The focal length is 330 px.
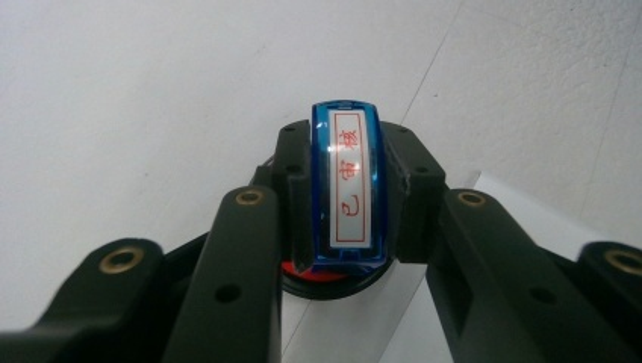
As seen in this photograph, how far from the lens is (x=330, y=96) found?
17.1cm

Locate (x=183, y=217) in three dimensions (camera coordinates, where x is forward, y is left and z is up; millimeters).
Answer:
(152, 63, -16)

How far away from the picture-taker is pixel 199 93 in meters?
0.17

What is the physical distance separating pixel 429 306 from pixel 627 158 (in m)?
0.12

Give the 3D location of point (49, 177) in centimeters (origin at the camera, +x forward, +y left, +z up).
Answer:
(15.9, 13.3, 0.2)

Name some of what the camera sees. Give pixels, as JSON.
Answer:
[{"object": "stamp", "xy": [347, 188]}]

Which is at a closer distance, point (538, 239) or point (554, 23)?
point (538, 239)

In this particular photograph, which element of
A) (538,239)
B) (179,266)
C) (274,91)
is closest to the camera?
(179,266)

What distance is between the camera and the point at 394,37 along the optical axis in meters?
0.18

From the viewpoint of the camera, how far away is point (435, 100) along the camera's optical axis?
16.9 cm

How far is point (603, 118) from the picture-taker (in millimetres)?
165

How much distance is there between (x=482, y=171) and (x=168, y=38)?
0.599ft

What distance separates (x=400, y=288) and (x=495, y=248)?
0.272 feet

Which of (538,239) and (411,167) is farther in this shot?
(538,239)

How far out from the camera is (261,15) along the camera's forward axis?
0.621ft

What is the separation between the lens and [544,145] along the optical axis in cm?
16.1

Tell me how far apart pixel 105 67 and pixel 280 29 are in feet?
0.33

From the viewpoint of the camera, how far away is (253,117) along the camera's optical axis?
0.551 feet
